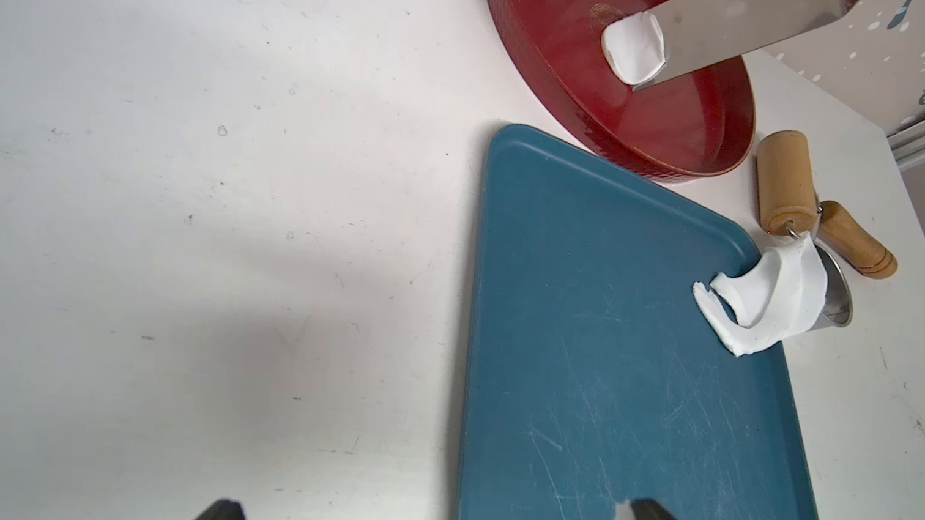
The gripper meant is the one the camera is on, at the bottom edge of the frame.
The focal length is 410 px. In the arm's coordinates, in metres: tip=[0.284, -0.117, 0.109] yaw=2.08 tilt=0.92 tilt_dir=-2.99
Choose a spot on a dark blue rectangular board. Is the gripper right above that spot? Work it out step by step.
Dark blue rectangular board: pixel (612, 406)
Going straight down, the gripper lands at: (344, 488)
Gap right in the image ≈ 0.151 m
Gap up in the image ≈ 0.036 m
Image right, in the arm's axes = (cos(yaw), sin(yaw)) = (cos(2.08), sin(2.08)) = (-0.487, 0.873)
Image up, in the arm's axes = (-sin(yaw), cos(yaw)) = (-0.873, -0.487)
Move = gap right * image right + gap up * image up = 0.151 * (-0.487, 0.873) + 0.036 * (-0.873, -0.487) = (-0.105, 0.114) m
Target = tip + move = (0.284, -0.117) + (-0.105, 0.114) = (0.179, -0.003) m
Length of the move = sqrt((-0.105)^2 + 0.114^2) = 0.155 m
Lined up (within 0.02 m)? 0.155 >= 0.02, so no
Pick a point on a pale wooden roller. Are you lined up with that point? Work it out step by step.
Pale wooden roller: pixel (787, 205)
Going straight down, the gripper lands at: (344, 488)
Gap right in the image ≈ 0.369 m
Gap up in the image ≈ 0.203 m
Image right, in the arm's axes = (cos(yaw), sin(yaw)) = (cos(2.08), sin(2.08)) = (-0.487, 0.873)
Image up, in the arm's axes = (-sin(yaw), cos(yaw)) = (-0.873, -0.487)
Move = gap right * image right + gap up * image up = 0.369 * (-0.487, 0.873) + 0.203 * (-0.873, -0.487) = (-0.357, 0.223) m
Target = tip + move = (0.284, -0.117) + (-0.357, 0.223) = (-0.073, 0.106) m
Length of the move = sqrt((-0.357)^2 + 0.223^2) = 0.421 m
Lined up (within 0.02 m)? 0.421 >= 0.02, so no
